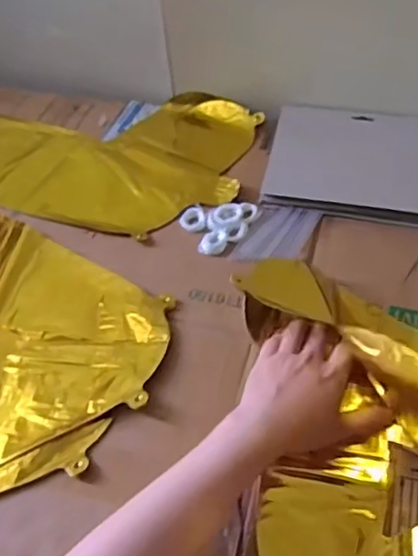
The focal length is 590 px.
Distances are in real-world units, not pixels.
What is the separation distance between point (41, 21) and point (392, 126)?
72.2cm

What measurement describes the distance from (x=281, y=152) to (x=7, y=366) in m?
0.366

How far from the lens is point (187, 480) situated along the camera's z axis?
1.266 ft

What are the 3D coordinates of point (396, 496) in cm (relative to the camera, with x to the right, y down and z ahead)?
(14.2, 16.6, 43.1)

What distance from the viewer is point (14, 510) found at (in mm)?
446

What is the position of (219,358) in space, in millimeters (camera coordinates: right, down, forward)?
(9, 70, 508)

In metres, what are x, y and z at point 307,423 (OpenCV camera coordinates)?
(0.073, 0.107, 0.426)

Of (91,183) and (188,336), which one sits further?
(91,183)

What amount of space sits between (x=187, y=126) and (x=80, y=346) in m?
0.346

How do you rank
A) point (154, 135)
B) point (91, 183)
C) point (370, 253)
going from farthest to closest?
point (154, 135), point (91, 183), point (370, 253)

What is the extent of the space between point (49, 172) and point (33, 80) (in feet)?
1.884

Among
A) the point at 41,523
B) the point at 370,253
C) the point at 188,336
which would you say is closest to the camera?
the point at 41,523

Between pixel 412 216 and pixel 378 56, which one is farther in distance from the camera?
pixel 378 56

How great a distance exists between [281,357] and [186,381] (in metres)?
0.084

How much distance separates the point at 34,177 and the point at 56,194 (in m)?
0.040

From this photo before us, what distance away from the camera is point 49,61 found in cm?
115.9

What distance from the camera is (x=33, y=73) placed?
117.4 cm

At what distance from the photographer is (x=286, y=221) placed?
0.614 m

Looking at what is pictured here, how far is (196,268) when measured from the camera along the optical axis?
582mm

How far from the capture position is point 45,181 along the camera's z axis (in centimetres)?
68.4

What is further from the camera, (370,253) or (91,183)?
(91,183)

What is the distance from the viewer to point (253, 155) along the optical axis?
69.9 cm

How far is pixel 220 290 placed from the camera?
1.855 ft
